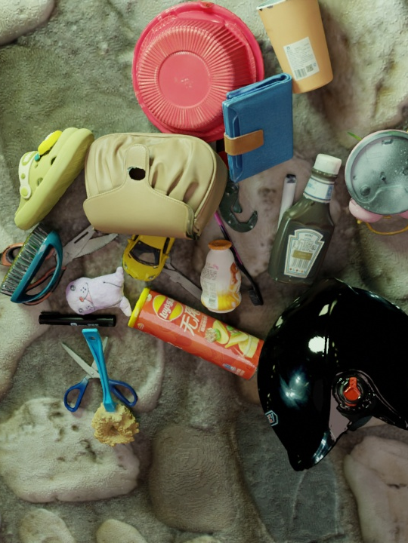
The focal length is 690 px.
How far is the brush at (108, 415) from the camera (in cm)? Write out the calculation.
Edge pixels: (96, 328), (111, 446)
Real span across the line of sight ≈ 20.0 cm
Apparent span = √((111 − 96)² + (446 − 328)²) = 119 px
Distance from the camera = focal length × real span / apparent span = 690 × 20.0 / 119 = 116.0 cm
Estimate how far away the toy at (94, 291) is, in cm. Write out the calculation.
Edge pixels: (66, 300), (128, 300)
Real span across the line of sight ≈ 10.0 cm
Apparent span = 128 − 66 = 62 px
Distance from the camera = focal length × real span / apparent span = 690 × 10.0 / 62 = 111.3 cm
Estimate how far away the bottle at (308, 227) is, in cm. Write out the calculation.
Edge pixels: (330, 155), (287, 282)
Real span across the line of sight ≈ 19.7 cm
Apparent span = √((330 − 287)² + (282 − 155)²) = 134 px
Distance from the camera = focal length × real span / apparent span = 690 × 19.7 / 134 = 101.4 cm
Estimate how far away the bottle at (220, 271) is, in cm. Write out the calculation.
Edge pixels: (221, 238), (221, 313)
Real span across the line of sight ≈ 11.4 cm
Apparent span = 313 − 238 = 75 px
Distance from the camera = focal length × real span / apparent span = 690 × 11.4 / 75 = 104.9 cm
